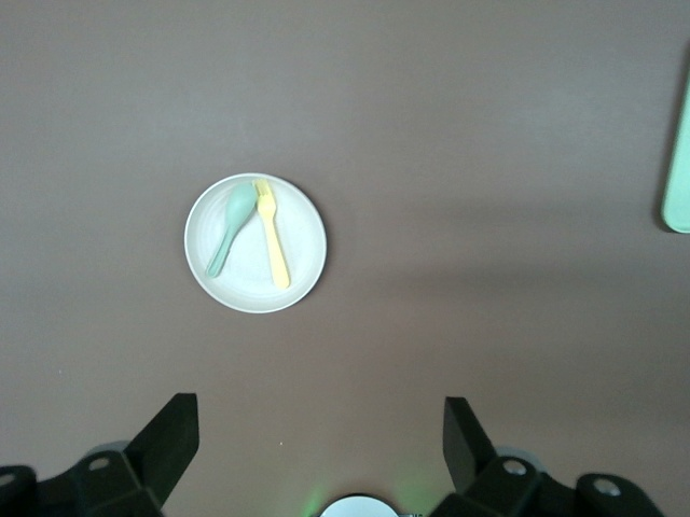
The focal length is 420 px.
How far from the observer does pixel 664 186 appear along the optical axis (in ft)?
1.88

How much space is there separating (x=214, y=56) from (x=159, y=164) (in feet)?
0.54

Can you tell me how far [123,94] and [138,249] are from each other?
0.711 ft

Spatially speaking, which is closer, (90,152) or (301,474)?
(90,152)

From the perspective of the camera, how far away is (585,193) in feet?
1.90

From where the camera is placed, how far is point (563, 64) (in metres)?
0.54

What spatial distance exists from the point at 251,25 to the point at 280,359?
0.47 m

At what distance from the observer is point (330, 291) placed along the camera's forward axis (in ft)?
2.05

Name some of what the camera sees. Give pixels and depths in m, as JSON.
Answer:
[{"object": "spoon", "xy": [229, 228], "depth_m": 0.590}, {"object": "plate", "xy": [303, 231], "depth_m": 0.601}, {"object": "fork", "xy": [272, 246], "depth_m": 0.602}]

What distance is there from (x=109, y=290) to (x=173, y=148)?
240 mm

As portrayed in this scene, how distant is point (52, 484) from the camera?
107 millimetres

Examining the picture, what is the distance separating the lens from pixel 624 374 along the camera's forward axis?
2.099 ft

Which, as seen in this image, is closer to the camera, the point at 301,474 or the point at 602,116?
the point at 602,116

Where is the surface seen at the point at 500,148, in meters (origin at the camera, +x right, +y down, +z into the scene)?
(0.208, -0.157, 0.568)

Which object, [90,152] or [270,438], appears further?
[270,438]

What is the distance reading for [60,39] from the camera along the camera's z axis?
0.55 meters

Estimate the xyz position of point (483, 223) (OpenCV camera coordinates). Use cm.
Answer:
(19.2, -5.6, 59.3)

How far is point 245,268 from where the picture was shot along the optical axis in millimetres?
618
